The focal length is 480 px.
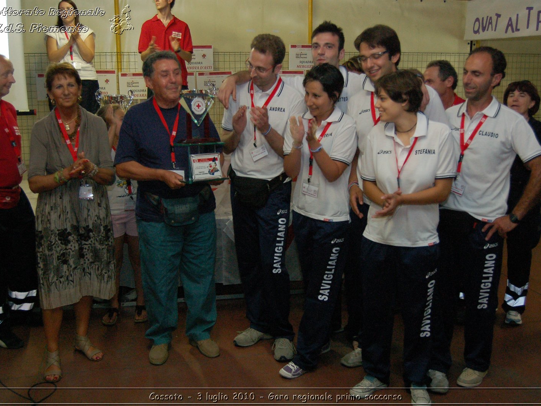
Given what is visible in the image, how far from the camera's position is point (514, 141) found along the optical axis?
2.51 m

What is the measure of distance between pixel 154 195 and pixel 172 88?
626 mm

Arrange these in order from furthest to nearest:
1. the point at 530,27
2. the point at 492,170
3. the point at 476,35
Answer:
the point at 476,35, the point at 530,27, the point at 492,170

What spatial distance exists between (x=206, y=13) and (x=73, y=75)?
14.1 ft

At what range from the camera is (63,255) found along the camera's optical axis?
113 inches

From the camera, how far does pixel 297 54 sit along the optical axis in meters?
6.67

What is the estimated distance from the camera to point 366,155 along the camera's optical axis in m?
2.50

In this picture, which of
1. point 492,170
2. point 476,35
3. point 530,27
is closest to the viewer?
point 492,170

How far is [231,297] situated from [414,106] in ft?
7.63

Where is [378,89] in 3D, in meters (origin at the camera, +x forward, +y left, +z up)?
(2.38, -0.53, 0.56)

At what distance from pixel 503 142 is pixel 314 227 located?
1086 millimetres

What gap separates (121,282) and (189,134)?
160 centimetres

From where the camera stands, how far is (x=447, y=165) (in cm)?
232

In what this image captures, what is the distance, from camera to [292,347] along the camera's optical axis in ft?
9.97

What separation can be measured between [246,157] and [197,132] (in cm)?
33

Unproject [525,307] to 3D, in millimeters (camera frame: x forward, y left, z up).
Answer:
(3772, -2002, -821)

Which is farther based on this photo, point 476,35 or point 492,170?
point 476,35

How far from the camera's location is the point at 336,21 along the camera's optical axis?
276 inches

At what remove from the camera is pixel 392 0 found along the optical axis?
23.6 ft

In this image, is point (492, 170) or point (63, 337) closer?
point (492, 170)

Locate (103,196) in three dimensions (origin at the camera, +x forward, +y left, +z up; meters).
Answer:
(2.99, 1.03, 0.04)

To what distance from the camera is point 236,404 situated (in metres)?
2.58

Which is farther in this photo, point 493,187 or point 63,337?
point 63,337
